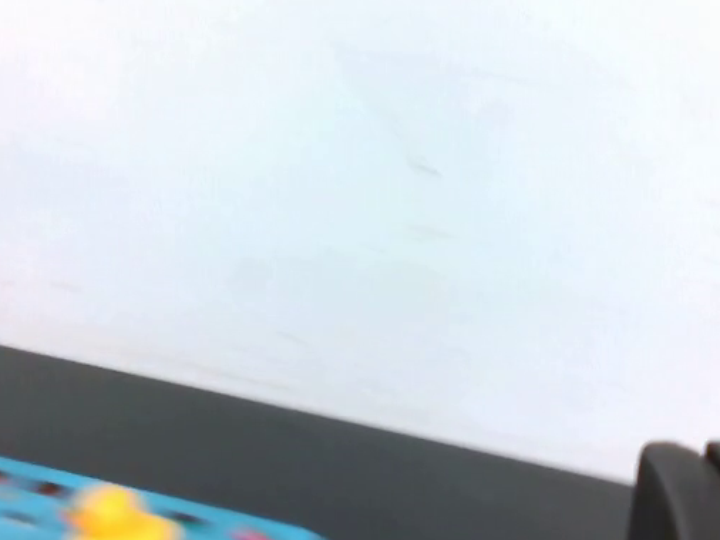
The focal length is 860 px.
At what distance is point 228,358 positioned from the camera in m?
0.622

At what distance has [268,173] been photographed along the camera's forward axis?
56.5 centimetres

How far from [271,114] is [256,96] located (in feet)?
0.048

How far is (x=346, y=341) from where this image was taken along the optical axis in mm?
603

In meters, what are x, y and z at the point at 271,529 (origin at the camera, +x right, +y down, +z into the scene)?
(-0.050, 0.147, 0.489)

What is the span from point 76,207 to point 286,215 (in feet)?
0.500

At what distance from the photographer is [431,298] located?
0.578 metres

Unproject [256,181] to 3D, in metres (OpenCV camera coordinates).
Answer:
(-0.069, -0.059, 0.569)

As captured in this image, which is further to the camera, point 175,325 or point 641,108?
point 175,325

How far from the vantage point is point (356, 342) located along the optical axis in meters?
0.602

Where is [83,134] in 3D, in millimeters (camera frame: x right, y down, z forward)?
(-188, -92, 582)

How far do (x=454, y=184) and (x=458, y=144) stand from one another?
0.085 feet

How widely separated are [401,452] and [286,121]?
23.9cm

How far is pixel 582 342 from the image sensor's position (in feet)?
1.875

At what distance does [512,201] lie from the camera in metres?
0.541

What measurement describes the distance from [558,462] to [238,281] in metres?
0.258

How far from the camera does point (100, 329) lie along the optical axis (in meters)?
0.630

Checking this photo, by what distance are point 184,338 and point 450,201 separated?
0.220 metres

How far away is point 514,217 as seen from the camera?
21.46 inches

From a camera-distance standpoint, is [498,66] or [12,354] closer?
[498,66]
